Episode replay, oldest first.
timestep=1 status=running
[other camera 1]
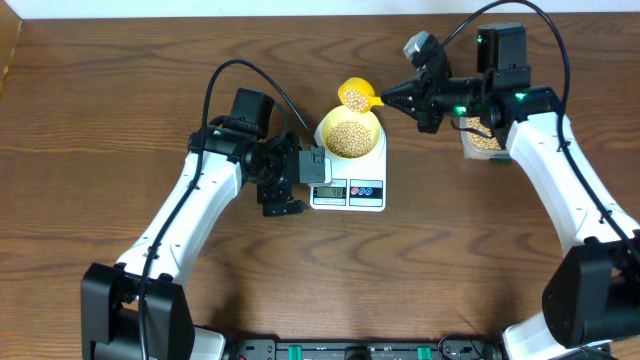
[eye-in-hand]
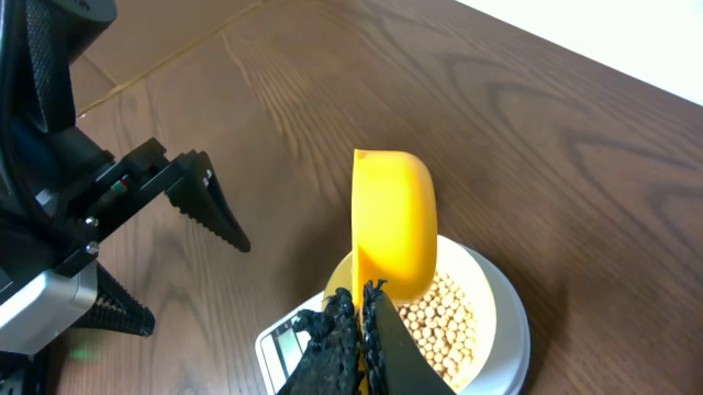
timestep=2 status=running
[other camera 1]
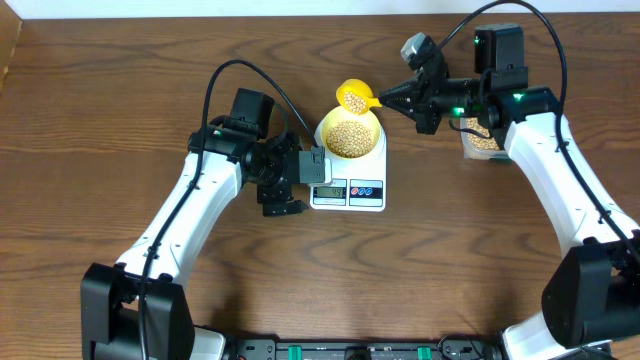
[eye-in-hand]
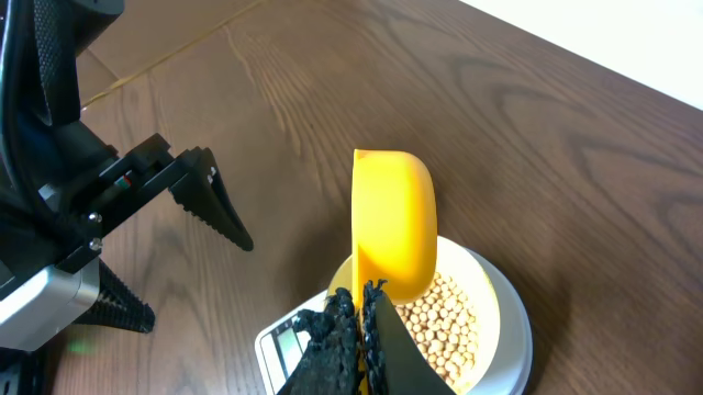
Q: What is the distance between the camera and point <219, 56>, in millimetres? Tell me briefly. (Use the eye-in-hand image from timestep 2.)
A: Maybe 710 mm.
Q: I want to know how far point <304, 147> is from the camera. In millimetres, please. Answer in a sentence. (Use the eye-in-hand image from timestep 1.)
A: The camera is 484 mm from point <304, 147>.
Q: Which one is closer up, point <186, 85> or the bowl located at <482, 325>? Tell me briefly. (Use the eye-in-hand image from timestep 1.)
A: Looks like the bowl located at <482, 325>.
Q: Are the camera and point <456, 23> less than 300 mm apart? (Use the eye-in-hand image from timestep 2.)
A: No
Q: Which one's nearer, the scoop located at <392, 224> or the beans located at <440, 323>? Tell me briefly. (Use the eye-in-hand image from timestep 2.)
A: Closer: the scoop
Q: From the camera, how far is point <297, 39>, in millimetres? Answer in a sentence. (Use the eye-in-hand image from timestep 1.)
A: The camera is 658 mm from point <297, 39>.
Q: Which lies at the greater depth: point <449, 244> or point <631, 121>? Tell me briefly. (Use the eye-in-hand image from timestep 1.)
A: Point <631, 121>, I'd say.
